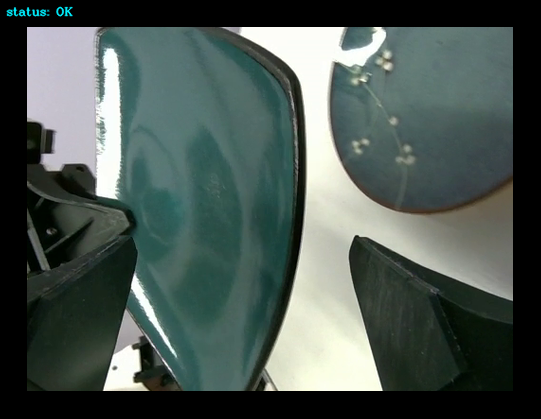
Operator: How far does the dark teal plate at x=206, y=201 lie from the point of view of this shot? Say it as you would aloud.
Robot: Sixteen centimetres
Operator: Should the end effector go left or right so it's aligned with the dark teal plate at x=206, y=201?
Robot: Left
